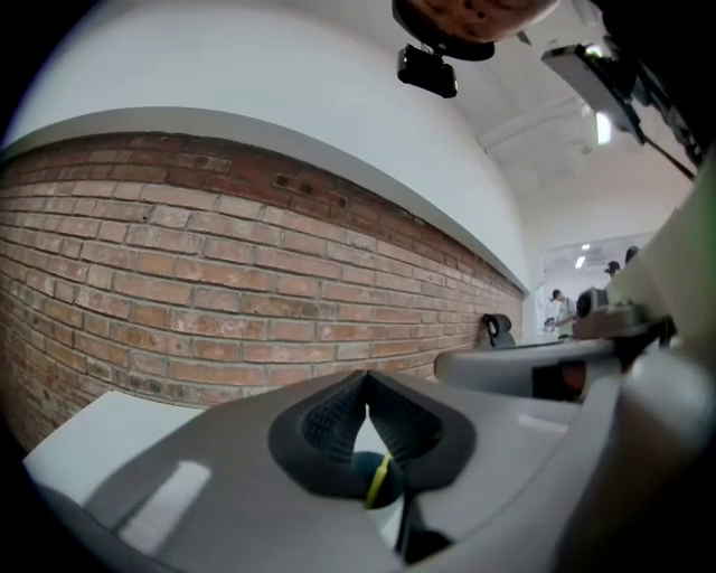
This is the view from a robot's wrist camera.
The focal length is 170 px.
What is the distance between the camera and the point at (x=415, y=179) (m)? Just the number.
0.488
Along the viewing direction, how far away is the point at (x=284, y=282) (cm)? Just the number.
39.4
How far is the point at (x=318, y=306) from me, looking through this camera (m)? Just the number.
0.434
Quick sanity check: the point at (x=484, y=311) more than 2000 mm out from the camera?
no
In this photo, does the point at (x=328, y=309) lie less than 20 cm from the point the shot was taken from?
no
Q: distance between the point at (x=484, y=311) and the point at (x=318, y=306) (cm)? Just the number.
113.0
